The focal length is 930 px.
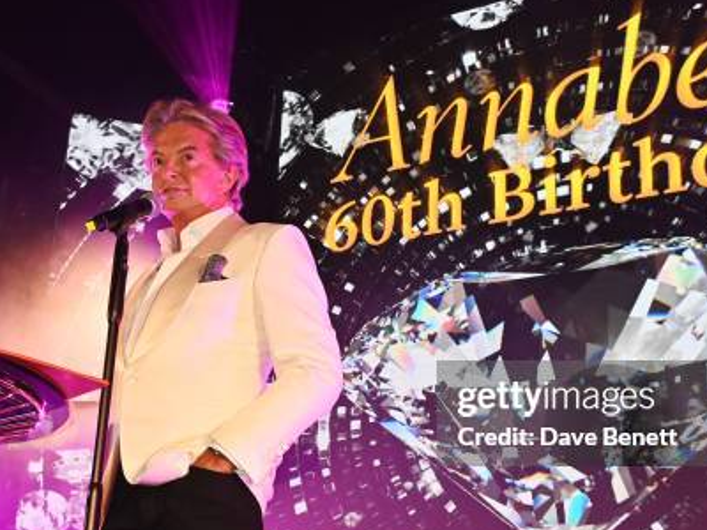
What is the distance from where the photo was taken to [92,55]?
11.9 ft

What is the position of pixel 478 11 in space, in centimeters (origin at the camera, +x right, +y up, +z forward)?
(40, 82, 306)

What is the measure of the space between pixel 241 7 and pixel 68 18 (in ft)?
2.19

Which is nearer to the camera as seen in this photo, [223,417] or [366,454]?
[223,417]

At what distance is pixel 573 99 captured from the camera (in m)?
2.83

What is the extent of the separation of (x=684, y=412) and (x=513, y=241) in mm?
704

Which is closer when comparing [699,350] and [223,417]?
[223,417]

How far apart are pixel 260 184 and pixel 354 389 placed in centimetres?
89

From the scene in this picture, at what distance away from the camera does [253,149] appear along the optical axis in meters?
3.39

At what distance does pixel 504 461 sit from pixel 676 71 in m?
1.21

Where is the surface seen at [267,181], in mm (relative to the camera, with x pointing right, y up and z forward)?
(-308, 301, 3360)

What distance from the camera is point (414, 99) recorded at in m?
3.12

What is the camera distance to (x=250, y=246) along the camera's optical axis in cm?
158

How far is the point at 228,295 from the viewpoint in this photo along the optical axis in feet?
5.01

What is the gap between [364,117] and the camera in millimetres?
3205

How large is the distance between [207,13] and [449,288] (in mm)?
1441

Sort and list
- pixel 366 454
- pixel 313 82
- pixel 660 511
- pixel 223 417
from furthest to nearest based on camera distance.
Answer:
pixel 313 82 → pixel 366 454 → pixel 660 511 → pixel 223 417

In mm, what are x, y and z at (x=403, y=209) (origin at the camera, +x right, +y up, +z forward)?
(163, 180, 3041)

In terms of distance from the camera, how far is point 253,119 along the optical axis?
344cm

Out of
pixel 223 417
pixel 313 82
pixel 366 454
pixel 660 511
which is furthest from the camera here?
pixel 313 82

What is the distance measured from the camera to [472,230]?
289cm

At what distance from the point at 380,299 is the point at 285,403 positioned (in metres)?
1.62

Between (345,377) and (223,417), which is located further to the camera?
(345,377)
